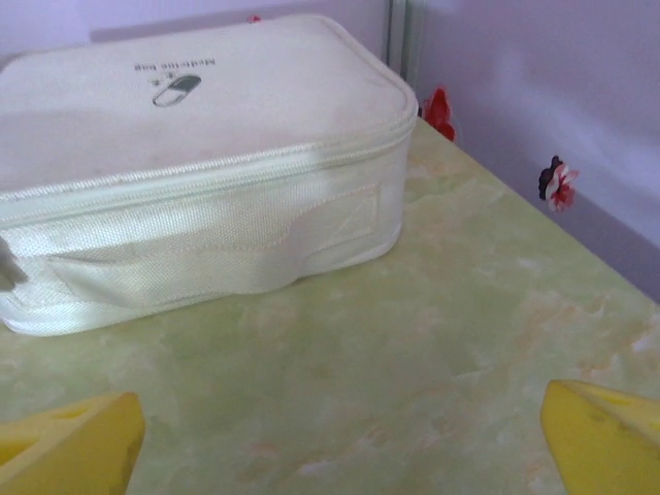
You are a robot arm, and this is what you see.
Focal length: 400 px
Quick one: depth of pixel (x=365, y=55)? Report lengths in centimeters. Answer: 27.2 centimetres.
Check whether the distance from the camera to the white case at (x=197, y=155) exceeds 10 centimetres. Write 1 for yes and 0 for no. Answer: 1
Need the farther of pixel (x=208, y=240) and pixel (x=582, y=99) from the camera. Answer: Pixel (x=582, y=99).
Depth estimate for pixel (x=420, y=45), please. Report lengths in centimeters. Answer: 46.7 centimetres.
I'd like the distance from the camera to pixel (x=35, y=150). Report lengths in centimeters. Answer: 19.1 centimetres.
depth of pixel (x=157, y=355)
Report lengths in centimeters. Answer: 21.2 centimetres.
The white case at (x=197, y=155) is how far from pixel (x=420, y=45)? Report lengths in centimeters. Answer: 38.1 centimetres.
